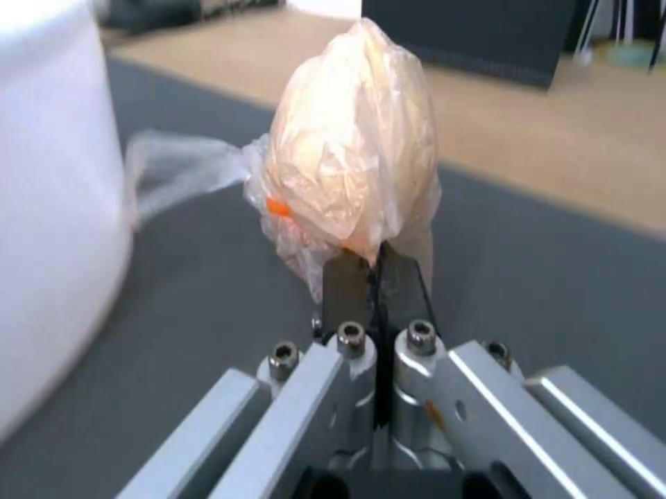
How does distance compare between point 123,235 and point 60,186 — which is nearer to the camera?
point 60,186

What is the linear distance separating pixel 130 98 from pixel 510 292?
33.4 cm

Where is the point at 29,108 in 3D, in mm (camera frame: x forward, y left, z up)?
(102, 93, 32)

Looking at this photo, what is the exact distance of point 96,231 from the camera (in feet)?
0.469

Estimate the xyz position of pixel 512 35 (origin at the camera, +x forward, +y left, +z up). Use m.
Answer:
(0.309, -0.162, 0.148)

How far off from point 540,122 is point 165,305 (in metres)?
0.289

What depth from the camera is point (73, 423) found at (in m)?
0.128

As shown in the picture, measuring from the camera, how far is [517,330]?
15.1 centimetres

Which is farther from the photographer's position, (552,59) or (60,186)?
(552,59)

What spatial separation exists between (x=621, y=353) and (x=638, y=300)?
0.032 metres

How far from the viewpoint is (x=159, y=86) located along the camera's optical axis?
1.071ft

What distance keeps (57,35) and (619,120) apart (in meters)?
0.363

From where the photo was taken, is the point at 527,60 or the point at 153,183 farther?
the point at 527,60

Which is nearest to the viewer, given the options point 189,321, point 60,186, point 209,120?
point 60,186

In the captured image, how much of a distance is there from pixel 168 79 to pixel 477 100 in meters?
0.299

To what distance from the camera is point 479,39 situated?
324 millimetres

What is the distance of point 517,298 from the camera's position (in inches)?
6.38

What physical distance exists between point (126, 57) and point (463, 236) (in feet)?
1.313

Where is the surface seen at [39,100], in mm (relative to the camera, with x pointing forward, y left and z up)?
(105, 93, 35)

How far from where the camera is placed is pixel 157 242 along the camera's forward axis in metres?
0.189

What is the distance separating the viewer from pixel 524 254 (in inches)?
7.08

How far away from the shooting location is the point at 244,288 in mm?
167

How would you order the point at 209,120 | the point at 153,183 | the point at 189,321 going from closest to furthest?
the point at 189,321, the point at 153,183, the point at 209,120
